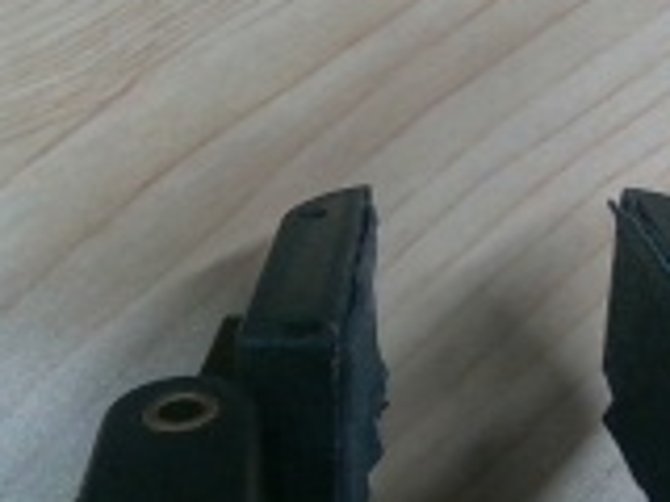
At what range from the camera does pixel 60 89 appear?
0.13m

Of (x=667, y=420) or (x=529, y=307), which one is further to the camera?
(x=529, y=307)

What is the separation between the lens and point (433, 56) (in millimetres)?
130

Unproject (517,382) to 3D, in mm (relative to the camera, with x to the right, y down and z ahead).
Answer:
(23, 16, 112)

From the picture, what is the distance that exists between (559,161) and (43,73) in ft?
0.24

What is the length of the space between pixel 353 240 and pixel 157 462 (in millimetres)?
29

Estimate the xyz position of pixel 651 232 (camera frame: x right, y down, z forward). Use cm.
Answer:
(3.0, -0.2, 8.3)

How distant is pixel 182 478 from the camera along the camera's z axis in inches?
2.55

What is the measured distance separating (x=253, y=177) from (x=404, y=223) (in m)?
0.02

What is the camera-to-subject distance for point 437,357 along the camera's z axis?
4.46 inches

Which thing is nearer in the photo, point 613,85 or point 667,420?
point 667,420

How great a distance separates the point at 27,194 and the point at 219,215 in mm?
25

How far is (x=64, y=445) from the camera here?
0.11 meters

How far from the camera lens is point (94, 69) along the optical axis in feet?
0.42

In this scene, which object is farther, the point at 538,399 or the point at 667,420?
the point at 538,399

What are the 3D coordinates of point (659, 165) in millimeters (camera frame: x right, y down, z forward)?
(45, -12, 123)

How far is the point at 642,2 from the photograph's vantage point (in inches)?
5.25

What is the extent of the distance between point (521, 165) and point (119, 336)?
5.7 cm

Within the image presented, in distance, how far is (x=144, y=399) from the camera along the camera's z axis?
0.240ft

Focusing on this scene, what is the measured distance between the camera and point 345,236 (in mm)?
87
